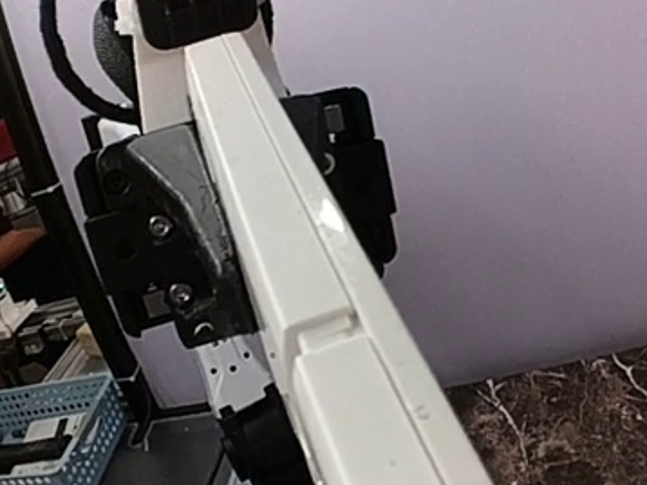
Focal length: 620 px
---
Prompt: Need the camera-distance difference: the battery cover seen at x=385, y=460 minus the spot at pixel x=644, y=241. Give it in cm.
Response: -63.3 cm.

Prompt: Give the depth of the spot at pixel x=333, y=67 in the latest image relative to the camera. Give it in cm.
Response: 65.9 cm.

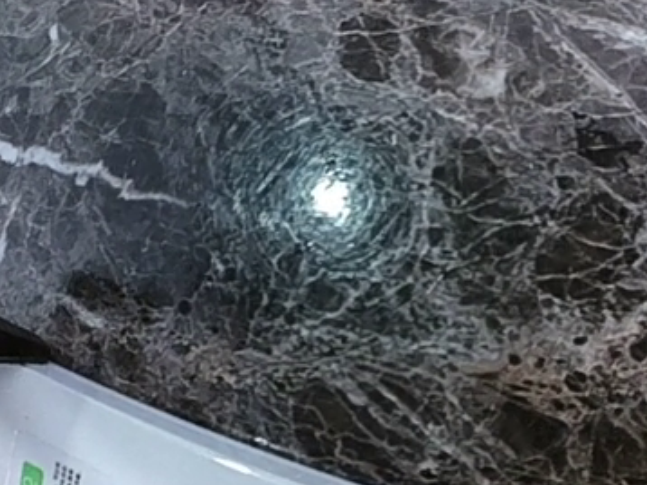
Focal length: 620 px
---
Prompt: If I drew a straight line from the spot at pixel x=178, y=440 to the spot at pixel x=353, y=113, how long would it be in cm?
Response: 7.6 cm.

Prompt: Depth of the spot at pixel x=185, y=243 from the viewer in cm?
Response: 14.0 cm.

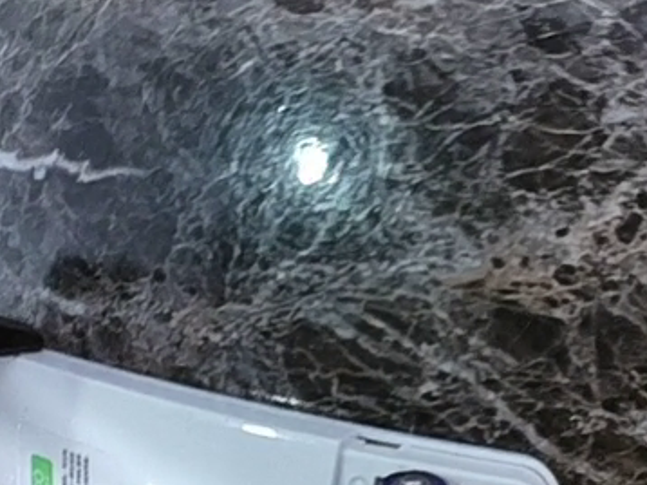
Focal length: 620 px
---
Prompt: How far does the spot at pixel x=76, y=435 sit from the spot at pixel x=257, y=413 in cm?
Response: 4.0 cm.

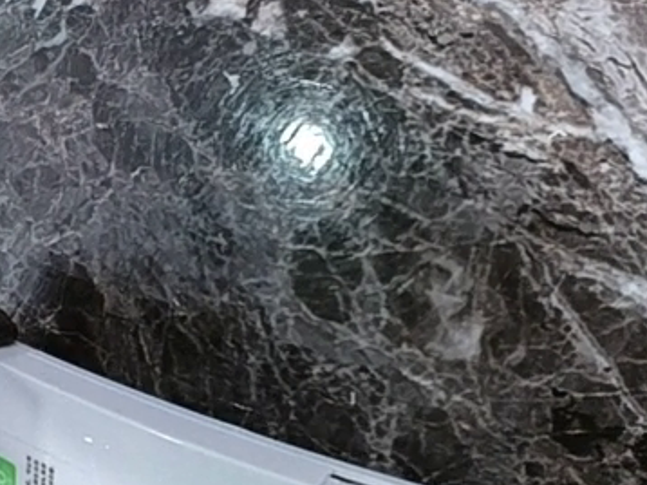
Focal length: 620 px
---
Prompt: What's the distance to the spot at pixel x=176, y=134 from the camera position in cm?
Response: 13.6 cm.

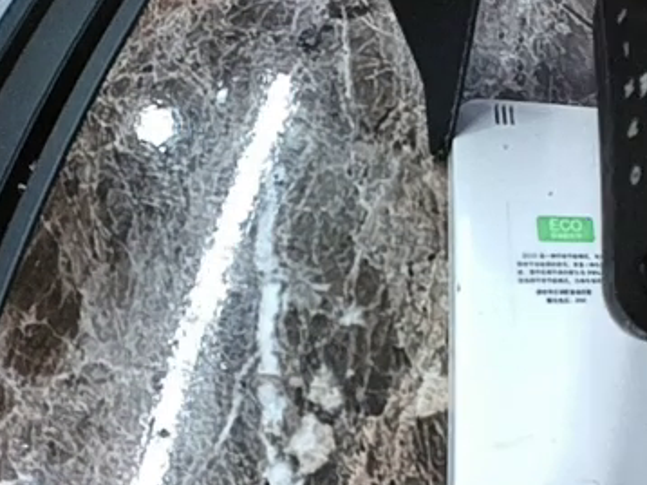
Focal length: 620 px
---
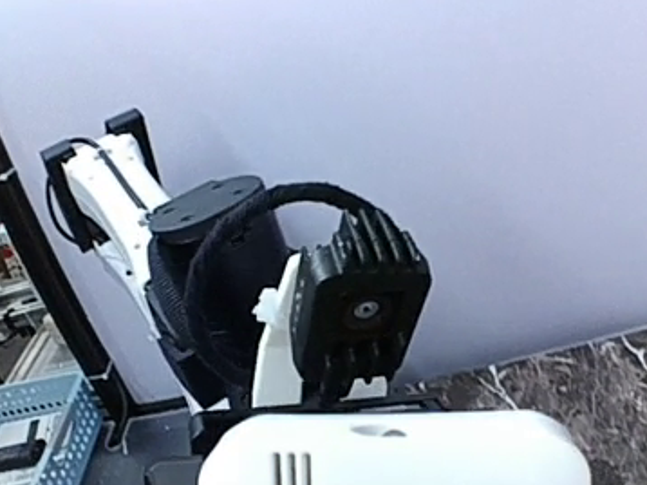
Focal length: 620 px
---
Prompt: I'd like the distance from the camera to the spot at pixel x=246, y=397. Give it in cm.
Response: 27.2 cm.

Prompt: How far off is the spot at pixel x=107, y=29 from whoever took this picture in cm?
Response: 57.6 cm.

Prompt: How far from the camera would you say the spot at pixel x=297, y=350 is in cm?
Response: 20.5 cm.

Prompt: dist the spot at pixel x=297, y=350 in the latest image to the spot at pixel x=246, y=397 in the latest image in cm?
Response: 7.9 cm.

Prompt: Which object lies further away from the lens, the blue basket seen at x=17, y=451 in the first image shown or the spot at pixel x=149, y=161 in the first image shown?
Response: The blue basket seen at x=17, y=451 in the first image shown.

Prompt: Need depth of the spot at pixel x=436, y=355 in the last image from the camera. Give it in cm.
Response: 73.3 cm.

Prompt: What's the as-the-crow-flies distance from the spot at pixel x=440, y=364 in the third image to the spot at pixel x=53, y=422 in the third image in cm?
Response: 7.9 cm.

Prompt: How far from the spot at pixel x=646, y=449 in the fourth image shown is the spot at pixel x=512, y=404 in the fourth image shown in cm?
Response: 2.7 cm.

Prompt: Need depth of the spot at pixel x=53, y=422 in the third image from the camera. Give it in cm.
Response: 11.6 cm.

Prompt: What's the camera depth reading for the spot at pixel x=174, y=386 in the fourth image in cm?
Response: 12.7 cm.

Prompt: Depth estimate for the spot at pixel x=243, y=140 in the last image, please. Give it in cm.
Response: 62.5 cm.

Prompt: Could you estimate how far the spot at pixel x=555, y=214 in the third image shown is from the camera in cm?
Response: 10.3 cm.

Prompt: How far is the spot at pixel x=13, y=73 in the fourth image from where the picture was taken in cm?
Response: 15.8 cm.

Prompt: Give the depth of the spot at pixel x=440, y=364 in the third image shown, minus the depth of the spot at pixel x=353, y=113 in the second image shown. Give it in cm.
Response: -2.6 cm.

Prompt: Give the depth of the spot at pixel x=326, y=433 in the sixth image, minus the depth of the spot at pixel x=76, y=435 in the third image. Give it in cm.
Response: -3.1 cm.

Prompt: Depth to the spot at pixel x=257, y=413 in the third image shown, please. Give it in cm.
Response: 10.5 cm.

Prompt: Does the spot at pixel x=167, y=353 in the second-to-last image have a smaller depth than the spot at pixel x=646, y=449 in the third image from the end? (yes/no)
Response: No.

